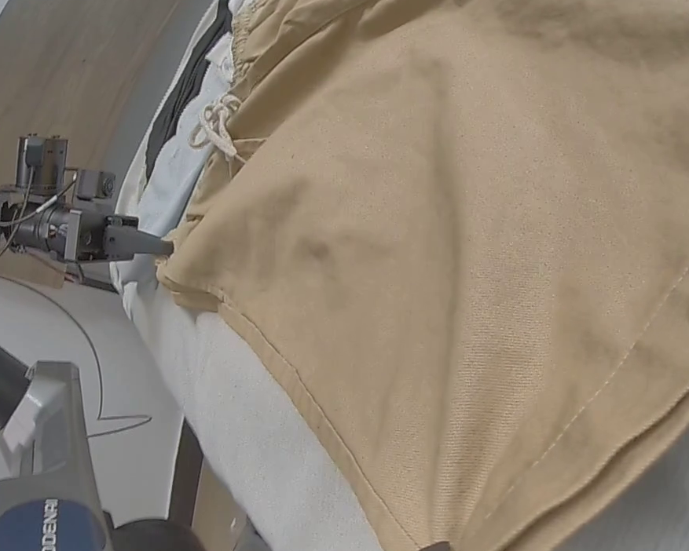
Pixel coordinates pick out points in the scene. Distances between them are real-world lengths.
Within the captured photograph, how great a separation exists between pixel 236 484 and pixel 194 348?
129 millimetres

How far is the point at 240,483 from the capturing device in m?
0.239

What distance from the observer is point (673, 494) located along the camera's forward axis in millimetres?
64

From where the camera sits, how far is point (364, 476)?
143mm

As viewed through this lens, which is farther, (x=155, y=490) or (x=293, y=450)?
(x=155, y=490)

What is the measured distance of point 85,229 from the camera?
0.376 metres

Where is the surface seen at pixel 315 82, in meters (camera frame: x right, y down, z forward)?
(-0.023, -0.128, 0.266)

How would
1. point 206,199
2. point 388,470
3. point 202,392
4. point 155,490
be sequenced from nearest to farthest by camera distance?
point 388,470, point 202,392, point 206,199, point 155,490

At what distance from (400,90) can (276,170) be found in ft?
0.279

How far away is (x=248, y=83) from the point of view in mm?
328

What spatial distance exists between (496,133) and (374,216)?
0.063 meters

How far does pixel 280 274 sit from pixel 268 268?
13 mm

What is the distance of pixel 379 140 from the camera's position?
0.617 ft

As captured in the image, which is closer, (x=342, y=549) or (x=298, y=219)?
(x=342, y=549)

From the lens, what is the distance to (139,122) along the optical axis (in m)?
0.956

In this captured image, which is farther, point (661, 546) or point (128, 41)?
point (128, 41)

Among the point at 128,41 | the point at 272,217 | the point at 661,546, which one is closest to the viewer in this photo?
the point at 661,546

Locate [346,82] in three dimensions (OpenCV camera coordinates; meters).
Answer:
(-0.002, -0.108, 0.223)

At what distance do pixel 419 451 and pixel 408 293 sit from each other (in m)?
0.059

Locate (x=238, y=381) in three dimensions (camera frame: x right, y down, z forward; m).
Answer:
(-0.069, 0.066, 0.257)

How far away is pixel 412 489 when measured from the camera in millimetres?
121

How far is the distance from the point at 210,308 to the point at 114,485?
3.666 feet

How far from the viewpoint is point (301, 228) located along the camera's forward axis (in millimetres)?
215
